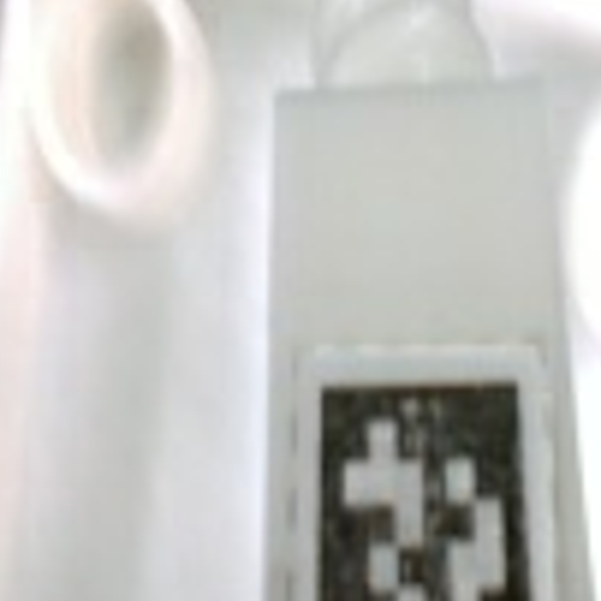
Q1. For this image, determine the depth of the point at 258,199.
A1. 21.9 cm

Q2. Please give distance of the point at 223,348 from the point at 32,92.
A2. 5.2 cm

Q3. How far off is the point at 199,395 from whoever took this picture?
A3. 22.0 cm

